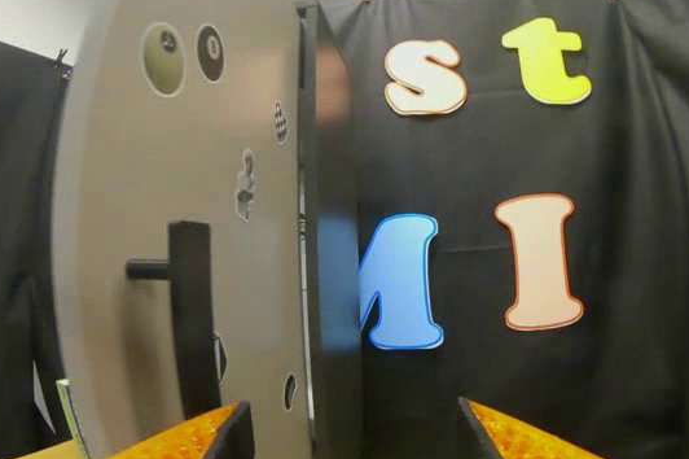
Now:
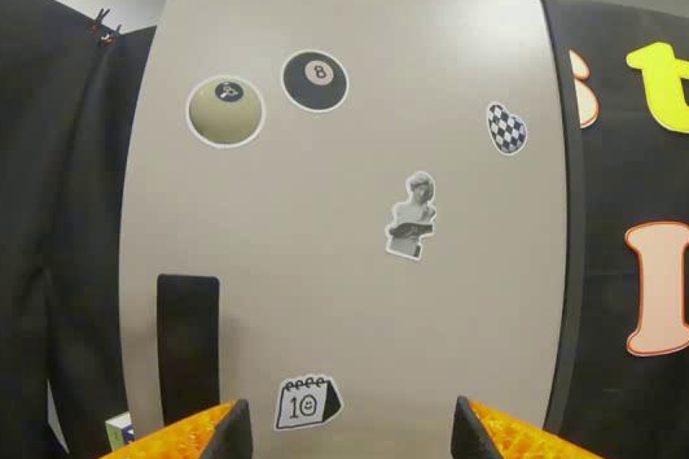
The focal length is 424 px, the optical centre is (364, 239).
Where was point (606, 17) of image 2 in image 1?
[484, 2]
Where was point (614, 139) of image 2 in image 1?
[483, 119]
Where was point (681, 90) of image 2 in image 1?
[563, 62]
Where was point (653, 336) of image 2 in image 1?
[534, 310]
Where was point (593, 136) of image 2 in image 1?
[460, 119]
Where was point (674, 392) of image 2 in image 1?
[569, 367]
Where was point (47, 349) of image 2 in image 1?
[31, 339]
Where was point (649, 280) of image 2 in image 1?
[524, 254]
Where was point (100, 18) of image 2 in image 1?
[60, 58]
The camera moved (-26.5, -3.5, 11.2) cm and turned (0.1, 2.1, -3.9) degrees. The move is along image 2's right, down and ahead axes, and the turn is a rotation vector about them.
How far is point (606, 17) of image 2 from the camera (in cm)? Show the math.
Match in image 1: (484, 2)
Lens distortion: too large to triangulate
Depth by eye ~ 74.3 cm
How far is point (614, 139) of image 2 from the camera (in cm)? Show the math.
Match in image 1: (483, 119)
Lens distortion: too large to triangulate
Depth by eye ~ 71.8 cm
